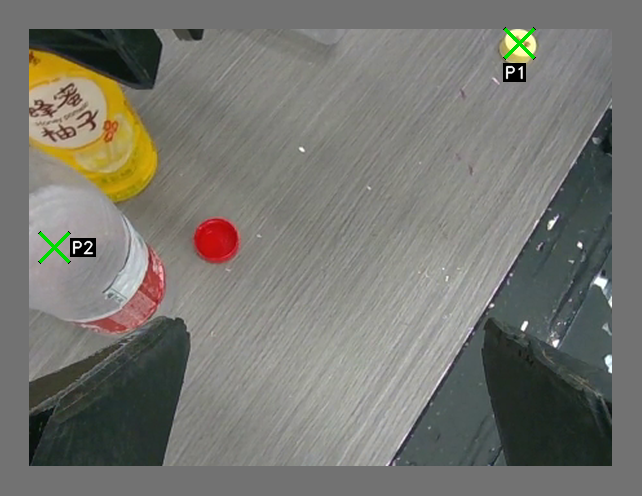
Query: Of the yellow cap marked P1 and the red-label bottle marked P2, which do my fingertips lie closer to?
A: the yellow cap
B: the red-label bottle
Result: B
